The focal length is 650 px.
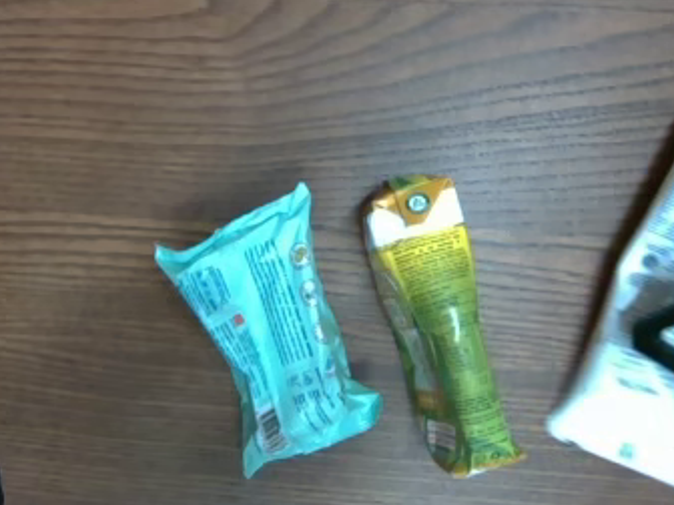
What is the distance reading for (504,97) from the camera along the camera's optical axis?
34.4cm

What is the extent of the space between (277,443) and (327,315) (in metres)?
0.067

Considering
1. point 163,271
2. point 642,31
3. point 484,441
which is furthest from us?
point 642,31

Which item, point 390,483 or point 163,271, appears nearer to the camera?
point 163,271

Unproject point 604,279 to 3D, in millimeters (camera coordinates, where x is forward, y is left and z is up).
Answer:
(345, -141, -14)

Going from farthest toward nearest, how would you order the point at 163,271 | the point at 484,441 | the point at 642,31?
the point at 642,31
the point at 163,271
the point at 484,441

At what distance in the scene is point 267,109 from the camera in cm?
34.5

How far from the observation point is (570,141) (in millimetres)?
344

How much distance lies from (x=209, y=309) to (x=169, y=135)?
100 mm

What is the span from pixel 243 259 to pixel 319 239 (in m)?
0.048

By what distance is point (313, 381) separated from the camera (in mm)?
314

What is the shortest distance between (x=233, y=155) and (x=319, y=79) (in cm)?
6.1

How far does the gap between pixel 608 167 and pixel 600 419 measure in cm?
13.0

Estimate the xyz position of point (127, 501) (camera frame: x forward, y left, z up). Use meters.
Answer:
(0.347, 0.112, -0.133)

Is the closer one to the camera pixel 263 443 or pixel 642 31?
pixel 263 443

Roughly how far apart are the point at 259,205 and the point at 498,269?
0.428ft

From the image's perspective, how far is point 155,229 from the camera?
346 mm

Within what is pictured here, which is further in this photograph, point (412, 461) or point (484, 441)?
point (412, 461)

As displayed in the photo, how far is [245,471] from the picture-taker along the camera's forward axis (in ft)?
1.078

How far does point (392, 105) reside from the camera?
0.345 m

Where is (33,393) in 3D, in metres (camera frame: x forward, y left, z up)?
(0.347, 0.163, -0.076)

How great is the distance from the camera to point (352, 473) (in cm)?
34.6

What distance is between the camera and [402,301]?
301mm
